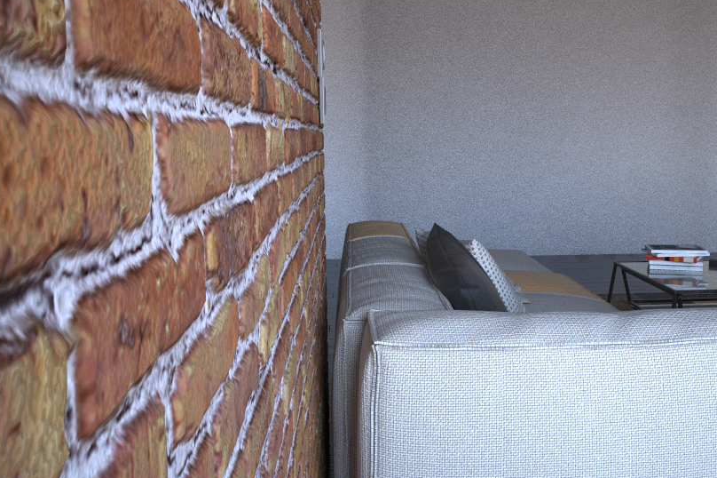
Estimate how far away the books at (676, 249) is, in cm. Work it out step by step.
Opposite edges: (643, 250), (708, 251)
Actual size ≈ 31.8 cm
Apparent size = √((708 − 643)² + (251 − 250)²) = 65 px
Focal length ≈ 790 px
Distance from the camera = focal length × actual size / apparent size = 790 × 31.8 / 65 = 386.5 cm
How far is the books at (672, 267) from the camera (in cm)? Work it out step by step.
Opposite edges: (648, 266), (703, 267)
Actual size ≈ 27.2 cm
Apparent size = √((703 − 648)² + (267 − 266)²) = 55 px
Distance from the camera = focal length × actual size / apparent size = 790 × 27.2 / 55 = 390.7 cm
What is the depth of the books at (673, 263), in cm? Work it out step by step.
Opposite edges: (649, 262), (702, 262)
Actual size ≈ 26.0 cm
Apparent size = 702 − 649 = 53 px
Distance from the camera = focal length × actual size / apparent size = 790 × 26.0 / 53 = 387.5 cm
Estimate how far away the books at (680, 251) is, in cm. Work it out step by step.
Opposite edges: (643, 250), (708, 251)
Actual size ≈ 32.0 cm
Apparent size = √((708 − 643)² + (251 − 250)²) = 65 px
Distance from the camera = focal length × actual size / apparent size = 790 × 32.0 / 65 = 388.9 cm
